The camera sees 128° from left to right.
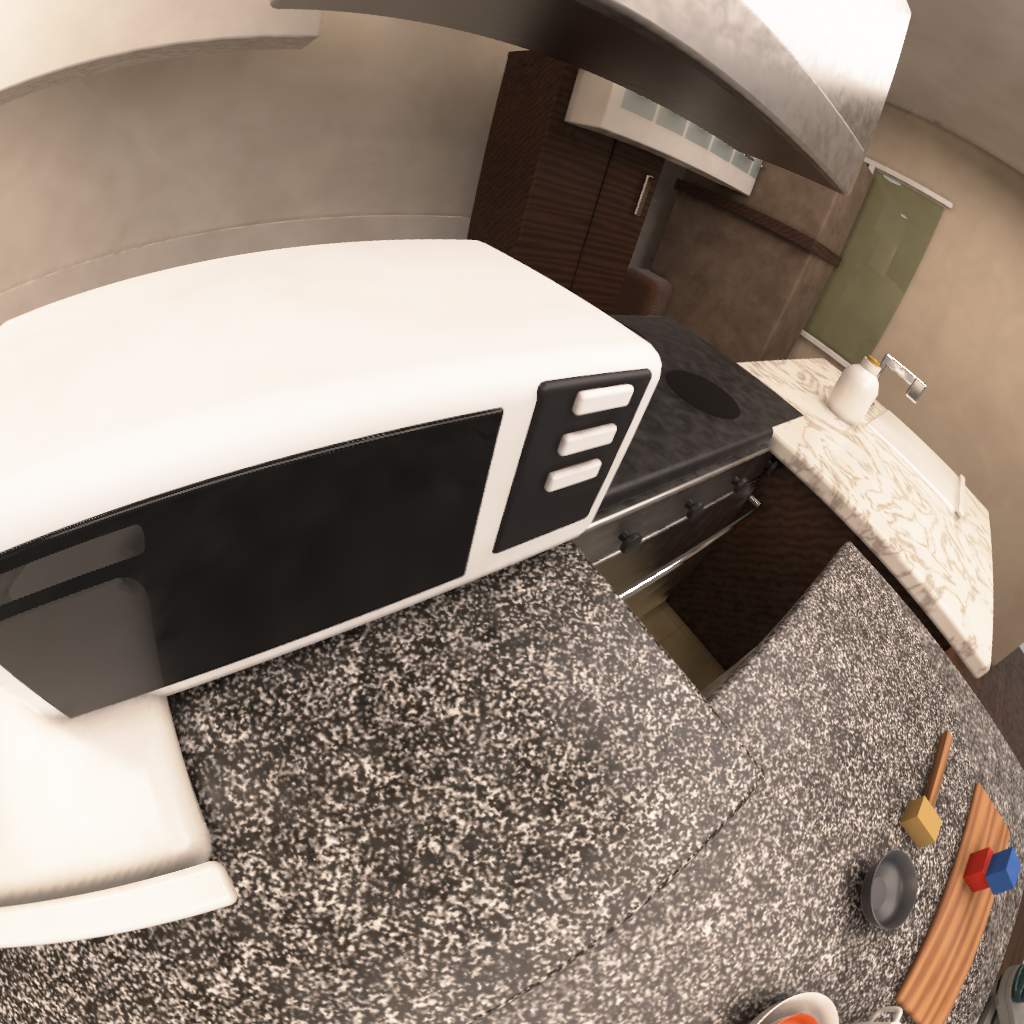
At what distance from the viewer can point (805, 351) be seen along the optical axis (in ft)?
10.195

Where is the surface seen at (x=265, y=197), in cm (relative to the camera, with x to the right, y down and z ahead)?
(-134.1, -171.1, 183.0)

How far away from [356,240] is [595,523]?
241.7 cm

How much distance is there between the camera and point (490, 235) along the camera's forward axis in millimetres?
2401

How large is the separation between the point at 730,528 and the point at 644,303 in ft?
8.918

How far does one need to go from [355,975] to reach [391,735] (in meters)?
0.314

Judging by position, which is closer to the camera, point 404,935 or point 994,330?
point 404,935

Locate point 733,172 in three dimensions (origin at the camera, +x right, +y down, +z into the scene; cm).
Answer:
(147.8, -226.6, 221.9)

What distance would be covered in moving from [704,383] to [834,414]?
30.45 inches

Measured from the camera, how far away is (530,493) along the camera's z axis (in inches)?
22.79

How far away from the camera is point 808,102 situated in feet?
2.068

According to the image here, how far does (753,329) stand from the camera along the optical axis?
2873 millimetres

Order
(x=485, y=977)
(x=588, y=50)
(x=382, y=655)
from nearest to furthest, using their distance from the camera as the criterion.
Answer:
1. (x=485, y=977)
2. (x=382, y=655)
3. (x=588, y=50)

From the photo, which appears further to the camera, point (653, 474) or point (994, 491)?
point (994, 491)

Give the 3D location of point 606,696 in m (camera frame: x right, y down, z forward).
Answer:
(0.136, 0.265, 0.614)

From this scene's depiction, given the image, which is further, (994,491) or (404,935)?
(994,491)

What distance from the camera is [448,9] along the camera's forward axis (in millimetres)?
508

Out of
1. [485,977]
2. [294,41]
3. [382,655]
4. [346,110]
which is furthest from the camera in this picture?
[346,110]

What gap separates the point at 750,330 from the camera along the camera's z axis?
2.896m

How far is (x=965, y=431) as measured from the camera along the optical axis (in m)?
2.141

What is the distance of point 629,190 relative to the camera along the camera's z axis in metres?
2.312

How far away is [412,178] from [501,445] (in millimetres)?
2681

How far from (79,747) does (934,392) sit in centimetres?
428.9
